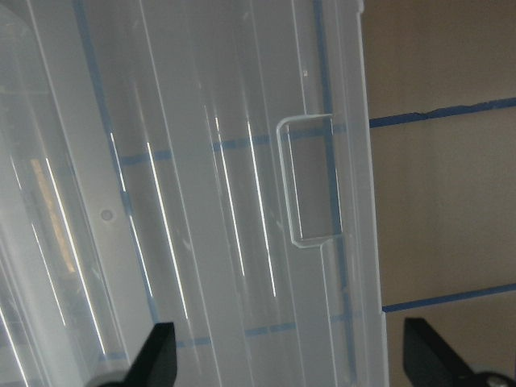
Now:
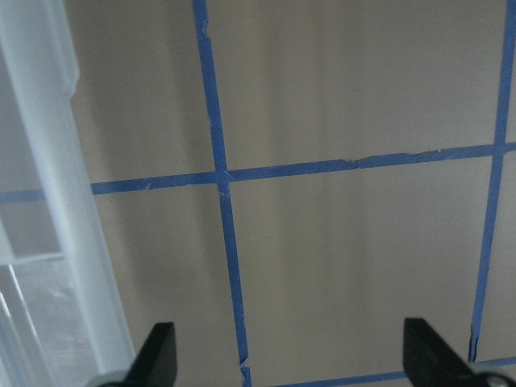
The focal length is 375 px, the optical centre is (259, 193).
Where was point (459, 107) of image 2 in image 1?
[500, 68]
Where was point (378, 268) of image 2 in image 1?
[446, 200]
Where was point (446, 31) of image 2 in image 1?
[486, 13]
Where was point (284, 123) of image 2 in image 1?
[373, 86]
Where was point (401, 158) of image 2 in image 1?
[460, 109]
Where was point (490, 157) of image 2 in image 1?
out of view
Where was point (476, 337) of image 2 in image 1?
out of view
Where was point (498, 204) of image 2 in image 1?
out of view
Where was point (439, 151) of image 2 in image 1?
[487, 102]
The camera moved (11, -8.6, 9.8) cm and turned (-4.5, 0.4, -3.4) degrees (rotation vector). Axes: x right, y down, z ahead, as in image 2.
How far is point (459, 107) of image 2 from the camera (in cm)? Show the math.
Match in image 1: (500, 68)
Lens distortion: small
Without the rotation = (500, 68) rotated by (4.5, -0.4, 3.4) degrees = (511, 50)
Parallax in y = 50 - 107 = -57 px
Pixels from centre = 50 - 193 = -143 px
Depth = (focal length · move down - pixels from centre · move ahead) / parallax = (375 · (-8.6) - (-143) · 9.8) / (-57) = (-3225 - (-1401.4)) / (-57) = -1823.6 / (-57) = 32.0 cm
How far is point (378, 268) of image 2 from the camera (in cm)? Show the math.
Match in image 1: (446, 200)
Lens distortion: small
Without the rotation = (446, 200) rotated by (4.5, -0.4, 3.4) degrees = (443, 182)
Parallax in y = 182 - 268 = -86 px
Pixels from centre = 182 - 193 = -11 px
Depth = (focal length · move down - pixels from centre · move ahead) / parallax = (375 · (-8.6) - (-11) · 9.8) / (-86) = (-3225 - (-107.8)) / (-86) = -3117.2 / (-86) = 36.2 cm
